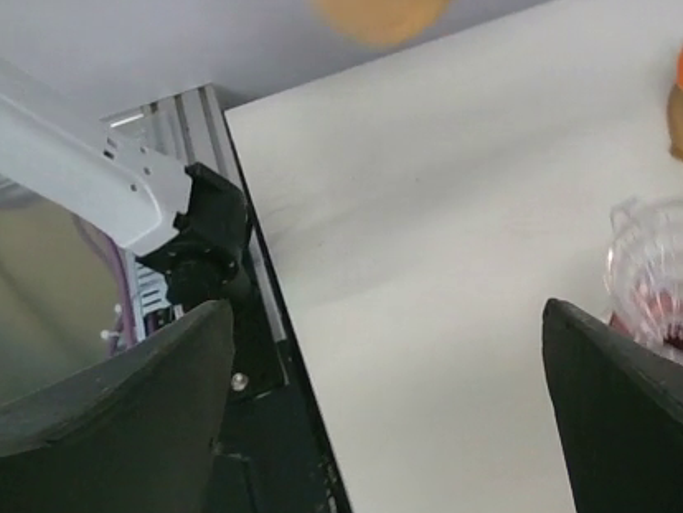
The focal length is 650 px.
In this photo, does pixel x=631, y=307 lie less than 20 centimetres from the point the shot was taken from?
No
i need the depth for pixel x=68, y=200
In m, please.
Roughly 0.442 metres
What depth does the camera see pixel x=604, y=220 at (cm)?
Roughly 58.6 centimetres
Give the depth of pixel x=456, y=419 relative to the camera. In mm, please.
Roughly 509 millimetres
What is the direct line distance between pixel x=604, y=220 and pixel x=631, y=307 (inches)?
Roughly 10.2 inches
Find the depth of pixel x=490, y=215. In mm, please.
Roughly 611 millimetres
